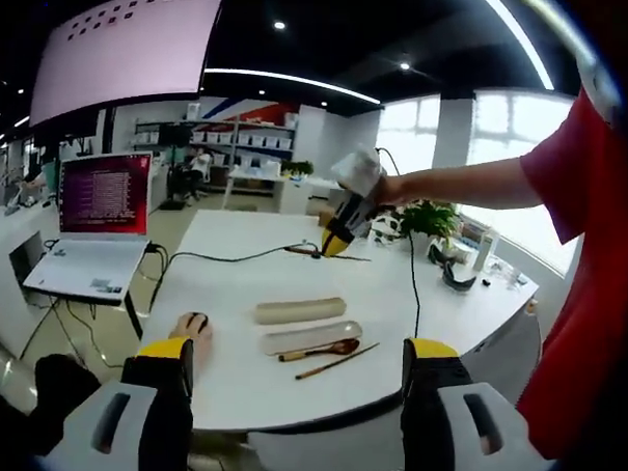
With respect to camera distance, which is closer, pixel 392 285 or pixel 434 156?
pixel 392 285

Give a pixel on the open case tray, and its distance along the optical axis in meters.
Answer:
(310, 336), 0.466 meters

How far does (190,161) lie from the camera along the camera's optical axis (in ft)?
15.496

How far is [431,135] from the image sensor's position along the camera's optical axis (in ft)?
10.282

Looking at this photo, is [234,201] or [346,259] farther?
[234,201]

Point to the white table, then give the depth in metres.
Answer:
(230, 291), 0.565 metres

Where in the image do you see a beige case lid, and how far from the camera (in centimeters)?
(300, 309), 53.0 centimeters

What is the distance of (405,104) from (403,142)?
3.012 feet

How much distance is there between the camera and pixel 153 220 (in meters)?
2.929

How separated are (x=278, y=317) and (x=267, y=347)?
89mm

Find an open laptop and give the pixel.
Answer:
(96,223)

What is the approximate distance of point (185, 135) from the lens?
129.78 inches

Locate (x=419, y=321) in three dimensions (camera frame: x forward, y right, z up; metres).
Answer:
(0.573, 0.322, -0.256)

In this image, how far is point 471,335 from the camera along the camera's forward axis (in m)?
0.509

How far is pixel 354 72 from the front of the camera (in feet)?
11.190

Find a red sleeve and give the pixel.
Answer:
(565,182)

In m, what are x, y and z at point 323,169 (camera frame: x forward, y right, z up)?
(6.449, 0.287, 1.994)

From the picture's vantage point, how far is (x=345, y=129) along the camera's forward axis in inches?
244.42

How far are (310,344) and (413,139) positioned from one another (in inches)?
166.45

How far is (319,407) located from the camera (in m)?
0.297

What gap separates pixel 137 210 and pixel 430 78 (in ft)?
13.475

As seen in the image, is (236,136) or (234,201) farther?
(236,136)
